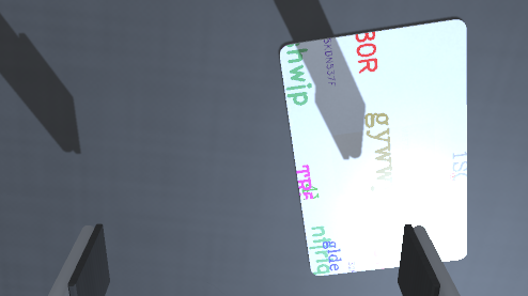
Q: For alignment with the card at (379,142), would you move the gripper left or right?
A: right
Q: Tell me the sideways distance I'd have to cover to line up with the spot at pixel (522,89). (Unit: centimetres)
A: right 8 cm
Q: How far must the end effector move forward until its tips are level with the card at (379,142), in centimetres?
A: 3 cm
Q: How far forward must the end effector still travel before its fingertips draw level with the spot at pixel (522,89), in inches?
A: 1 in
